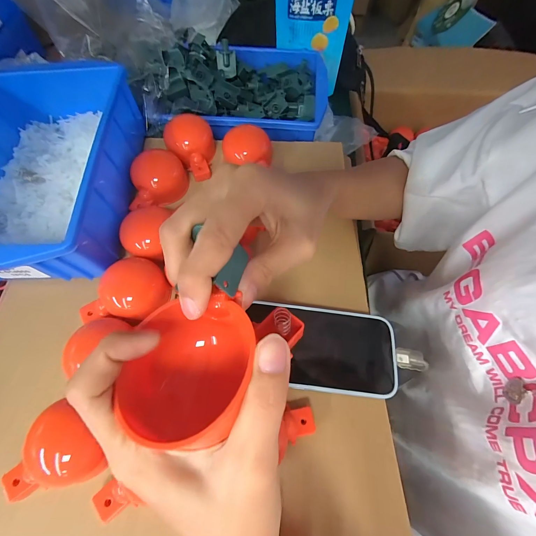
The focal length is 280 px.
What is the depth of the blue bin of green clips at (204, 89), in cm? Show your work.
Edge pixels: (136, 84), (328, 98)
Actual size ≈ 27.7 cm
Apparent size = √((328 − 136)² + (98 − 84)²) = 193 px
Depth = focal length × actual size / apparent size = 280 × 27.7 / 193 = 40.2 cm
